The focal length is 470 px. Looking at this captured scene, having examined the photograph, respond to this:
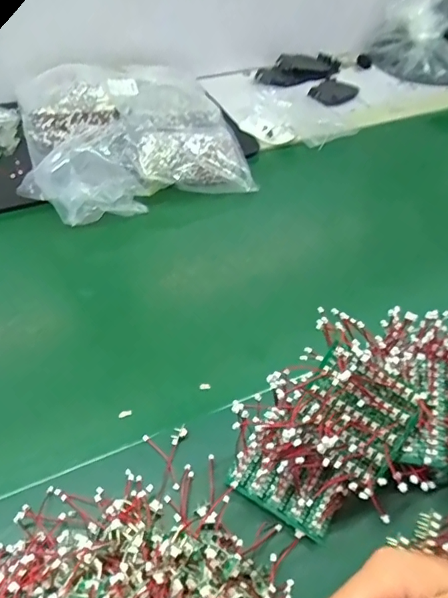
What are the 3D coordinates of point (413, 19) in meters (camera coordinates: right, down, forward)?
(0.409, -0.602, 1.023)

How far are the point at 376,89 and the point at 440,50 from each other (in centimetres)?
13.7

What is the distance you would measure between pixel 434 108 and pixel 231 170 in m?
0.58

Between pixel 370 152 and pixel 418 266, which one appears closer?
pixel 370 152

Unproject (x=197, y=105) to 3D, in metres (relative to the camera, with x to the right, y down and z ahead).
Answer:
(-0.041, -0.298, 0.729)

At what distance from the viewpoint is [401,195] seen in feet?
4.40

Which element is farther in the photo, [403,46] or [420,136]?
[420,136]

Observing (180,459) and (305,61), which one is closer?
(180,459)

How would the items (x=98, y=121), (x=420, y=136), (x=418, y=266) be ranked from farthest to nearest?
(x=418, y=266), (x=420, y=136), (x=98, y=121)

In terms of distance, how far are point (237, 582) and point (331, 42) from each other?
106.2cm

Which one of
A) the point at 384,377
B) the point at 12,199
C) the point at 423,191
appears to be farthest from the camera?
the point at 423,191

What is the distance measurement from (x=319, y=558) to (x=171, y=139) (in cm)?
54.8

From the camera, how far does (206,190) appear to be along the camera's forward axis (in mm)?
680

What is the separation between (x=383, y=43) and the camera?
100.6 centimetres

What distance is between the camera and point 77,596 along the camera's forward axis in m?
0.29

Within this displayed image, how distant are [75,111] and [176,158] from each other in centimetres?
20.8

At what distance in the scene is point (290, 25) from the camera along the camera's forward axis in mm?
1131

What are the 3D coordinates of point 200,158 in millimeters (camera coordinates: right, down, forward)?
(-33, -197, 669)

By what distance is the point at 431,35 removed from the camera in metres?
0.97

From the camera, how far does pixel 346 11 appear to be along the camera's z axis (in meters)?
1.00

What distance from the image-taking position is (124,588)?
0.29m

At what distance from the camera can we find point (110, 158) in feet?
1.99

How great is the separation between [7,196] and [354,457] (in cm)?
55.5
